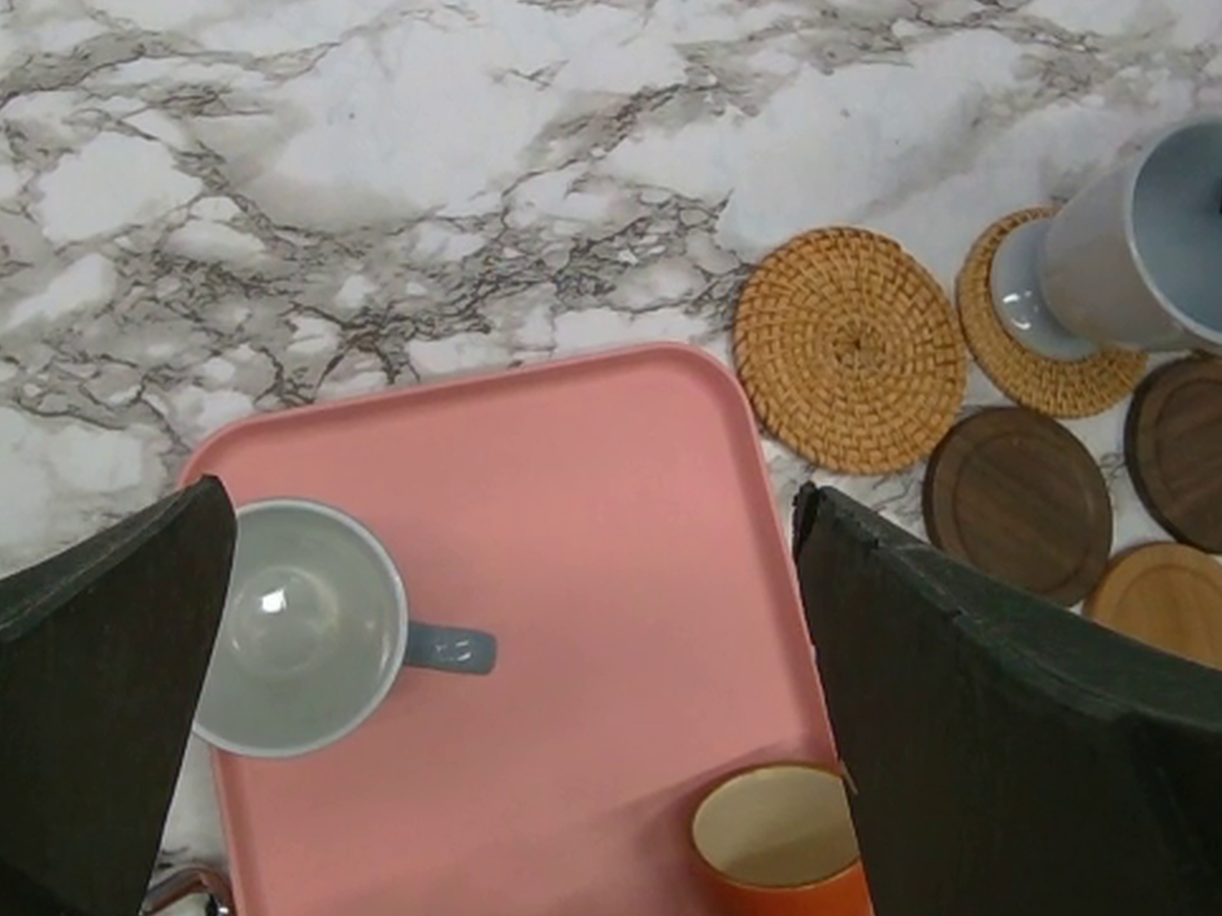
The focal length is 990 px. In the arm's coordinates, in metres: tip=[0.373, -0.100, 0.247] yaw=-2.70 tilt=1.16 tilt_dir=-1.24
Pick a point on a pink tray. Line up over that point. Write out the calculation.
Pink tray: at (578, 507)
Spot straight below the gripper: (419, 581)
Gap right in the image ≈ 0.068 m
Gap up in the image ≈ 0.035 m
Image right, in the arm's axes = (cos(yaw), sin(yaw)) = (cos(-2.70), sin(-2.70)) = (-0.904, -0.427)
Image up, in the arm's axes = (-sin(yaw), cos(yaw)) = (0.427, -0.904)
Move = gap right · image right + gap up · image up = 0.068 · (-0.904, -0.427) + 0.035 · (0.427, -0.904) = (-0.047, -0.061) m
Goal = tip + move = (0.373, -0.100) + (-0.047, -0.061) = (0.326, -0.161) m
Length of the move = √((-0.047)² + (-0.061)²) = 0.077 m
Lined up already (within 0.02 m)? 0.077 ≥ 0.02, so no
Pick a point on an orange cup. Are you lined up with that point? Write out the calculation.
Orange cup: at (775, 836)
Spot straight below the gripper: (419, 581)
Gap right in the image ≈ 0.130 m
Gap up in the image ≈ -0.080 m
Image right, in the arm's axes = (cos(yaw), sin(yaw)) = (cos(-2.70), sin(-2.70)) = (-0.904, -0.427)
Image up, in the arm's axes = (-sin(yaw), cos(yaw)) = (0.427, -0.904)
Move = gap right · image right + gap up · image up = 0.130 · (-0.904, -0.427) + (-0.080) · (0.427, -0.904) = (-0.152, 0.017) m
Goal = tip + move = (0.373, -0.100) + (-0.152, 0.017) = (0.221, -0.083) m
Length of the move = √((-0.152)² + 0.017²) = 0.153 m
Lined up (within 0.02 m)? 0.153 ≥ 0.02, so no
